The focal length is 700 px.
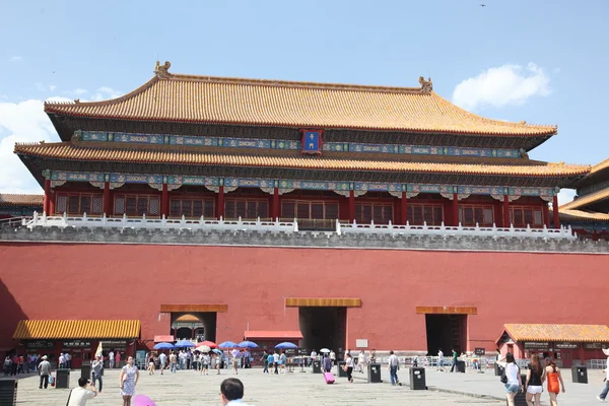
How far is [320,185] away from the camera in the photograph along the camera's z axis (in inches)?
1458

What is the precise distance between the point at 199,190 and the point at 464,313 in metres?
15.0

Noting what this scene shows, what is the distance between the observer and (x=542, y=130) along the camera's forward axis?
1528 inches

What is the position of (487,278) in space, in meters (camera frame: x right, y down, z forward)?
(8.85, 3.65, 33.84)

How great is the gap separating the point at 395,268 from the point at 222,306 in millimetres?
8370

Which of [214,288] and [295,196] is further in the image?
[295,196]

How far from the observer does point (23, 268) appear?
30766 mm

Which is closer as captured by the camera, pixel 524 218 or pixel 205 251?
pixel 205 251

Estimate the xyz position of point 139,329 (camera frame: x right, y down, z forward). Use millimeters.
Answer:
(-7173, 5496, 30484)

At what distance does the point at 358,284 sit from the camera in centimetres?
3284

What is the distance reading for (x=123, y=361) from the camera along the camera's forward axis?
29.8m

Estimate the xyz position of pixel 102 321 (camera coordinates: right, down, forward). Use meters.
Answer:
(-8.80, 5.14, 30.47)

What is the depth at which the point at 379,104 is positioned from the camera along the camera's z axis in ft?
142

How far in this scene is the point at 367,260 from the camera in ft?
109

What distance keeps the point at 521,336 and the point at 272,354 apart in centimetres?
1129

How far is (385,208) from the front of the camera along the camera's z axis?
3869cm

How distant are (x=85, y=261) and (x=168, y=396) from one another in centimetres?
1461

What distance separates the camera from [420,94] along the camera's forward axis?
44.7 metres

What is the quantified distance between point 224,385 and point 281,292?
83.8 feet

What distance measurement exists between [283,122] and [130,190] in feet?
29.3

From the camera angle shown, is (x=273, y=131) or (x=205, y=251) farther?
(x=273, y=131)
